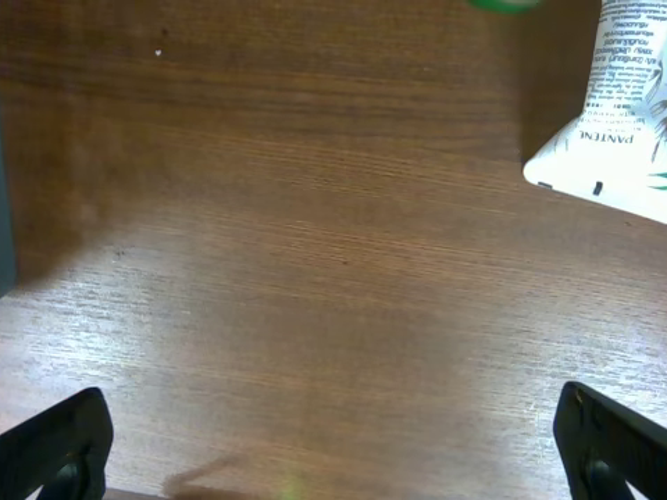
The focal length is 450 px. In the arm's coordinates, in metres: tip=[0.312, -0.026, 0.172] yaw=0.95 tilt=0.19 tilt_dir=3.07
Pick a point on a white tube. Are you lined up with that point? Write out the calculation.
White tube: pixel (610, 160)
Where the gripper would land: (365, 218)
Offset right in the image ≈ 0.113 m
Offset up in the image ≈ 0.040 m
Image right, in the arm's axes = (cos(yaw), sin(yaw)) = (cos(0.95), sin(0.95)) = (0.582, 0.813)
Image up, in the arm's axes = (-sin(yaw), cos(yaw)) = (-0.813, 0.582)
Move = offset right × image right + offset up × image up = 0.113 × (0.582, 0.813) + 0.040 × (-0.813, 0.582) = (0.033, 0.115) m
New position = tip + move = (0.312, -0.026) + (0.033, 0.115) = (0.345, 0.089) m
Length of the move = √(0.033² + 0.115²) = 0.120 m
Lined up (within 0.02 m)? 0.120 ≥ 0.02, so no
